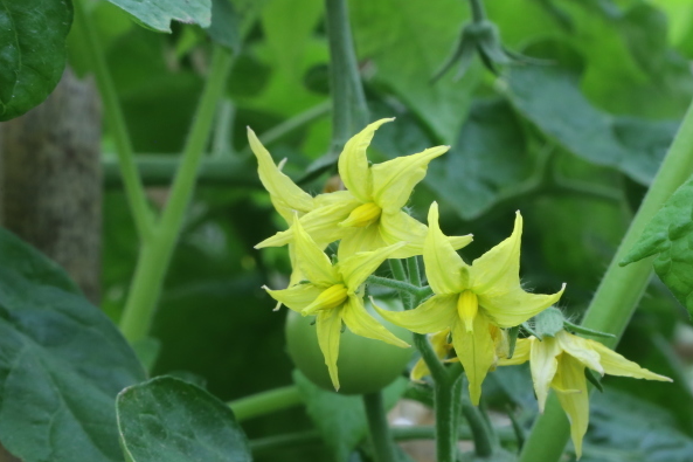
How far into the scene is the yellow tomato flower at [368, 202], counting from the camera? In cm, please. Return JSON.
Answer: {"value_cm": 19.2}
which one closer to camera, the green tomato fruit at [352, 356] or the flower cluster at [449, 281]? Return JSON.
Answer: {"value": "flower cluster"}
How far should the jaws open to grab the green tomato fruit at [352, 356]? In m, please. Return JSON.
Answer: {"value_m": 0.018}
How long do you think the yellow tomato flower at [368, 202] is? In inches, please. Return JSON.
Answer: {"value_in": 1.1}
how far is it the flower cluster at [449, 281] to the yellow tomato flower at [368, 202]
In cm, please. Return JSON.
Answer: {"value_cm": 1.9}
